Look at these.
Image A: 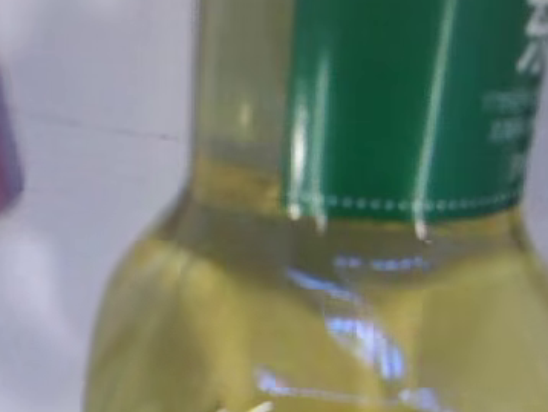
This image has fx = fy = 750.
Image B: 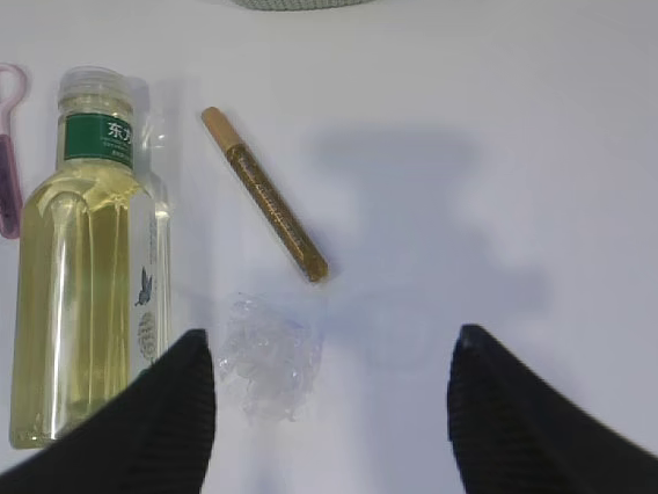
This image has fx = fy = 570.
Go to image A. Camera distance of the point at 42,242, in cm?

Around 13.8 cm.

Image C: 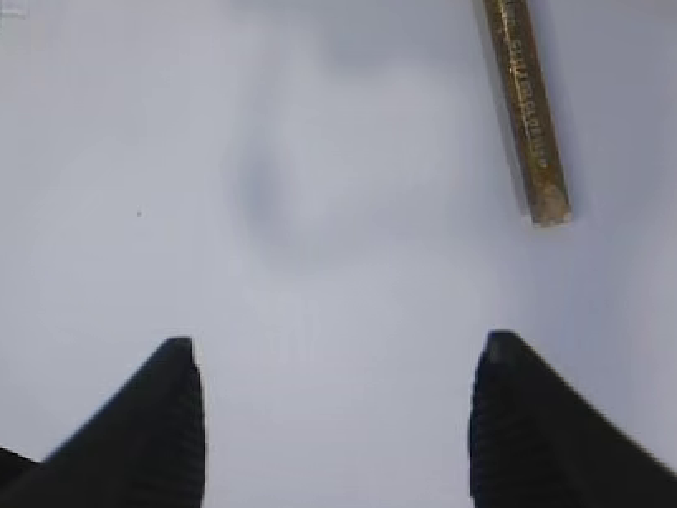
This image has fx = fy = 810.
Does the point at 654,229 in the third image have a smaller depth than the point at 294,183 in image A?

No.

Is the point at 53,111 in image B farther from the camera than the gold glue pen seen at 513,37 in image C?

Yes.

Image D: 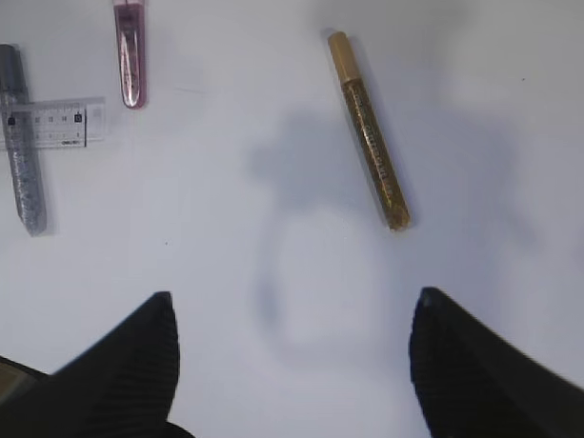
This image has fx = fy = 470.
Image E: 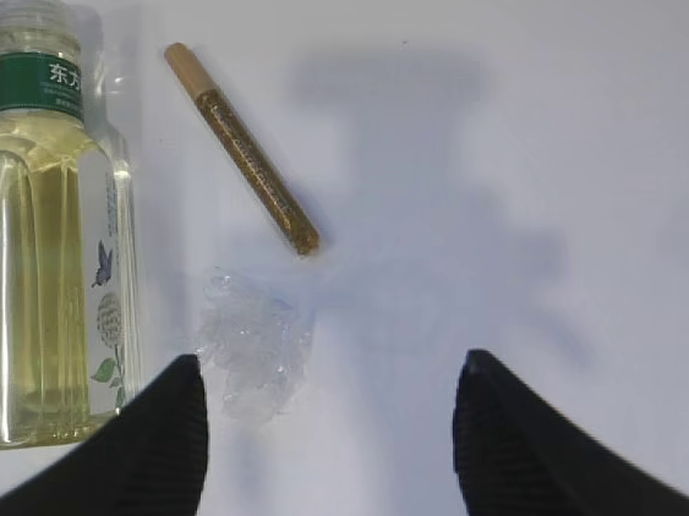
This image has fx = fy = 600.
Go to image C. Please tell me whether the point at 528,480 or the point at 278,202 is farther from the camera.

The point at 278,202.

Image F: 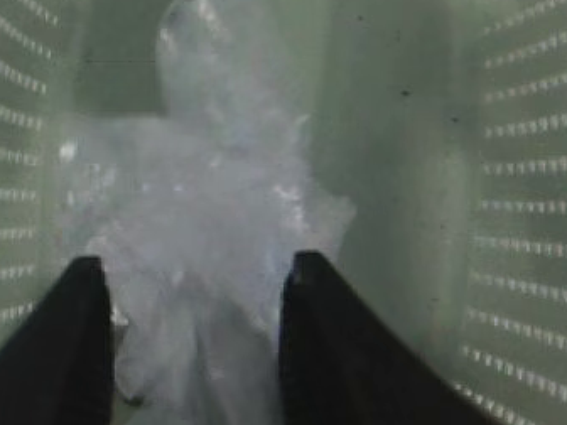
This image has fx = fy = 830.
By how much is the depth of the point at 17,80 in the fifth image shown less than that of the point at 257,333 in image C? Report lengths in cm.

4.9 cm.

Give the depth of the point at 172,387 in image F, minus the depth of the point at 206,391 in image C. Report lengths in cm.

-7.2 cm.

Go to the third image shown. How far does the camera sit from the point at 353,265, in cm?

Around 30.6 cm.

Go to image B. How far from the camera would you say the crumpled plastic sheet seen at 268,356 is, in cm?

Around 32.3 cm.

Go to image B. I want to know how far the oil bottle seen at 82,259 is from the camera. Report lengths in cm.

Around 28.6 cm.

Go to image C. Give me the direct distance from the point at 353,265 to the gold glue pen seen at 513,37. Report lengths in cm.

Around 10.1 cm.

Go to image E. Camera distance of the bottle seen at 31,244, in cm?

Around 24.9 cm.

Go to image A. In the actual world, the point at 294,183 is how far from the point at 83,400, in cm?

Around 5.9 cm.

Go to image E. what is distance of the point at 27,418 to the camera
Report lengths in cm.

Around 23.8 cm.

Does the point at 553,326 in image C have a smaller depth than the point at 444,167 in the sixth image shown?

No.

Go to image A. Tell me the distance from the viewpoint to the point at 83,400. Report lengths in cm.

Around 14.7 cm.

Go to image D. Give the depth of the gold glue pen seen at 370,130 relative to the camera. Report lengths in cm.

Around 28.7 cm.

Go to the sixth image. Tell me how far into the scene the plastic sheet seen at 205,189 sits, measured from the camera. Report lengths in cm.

Around 25.1 cm.

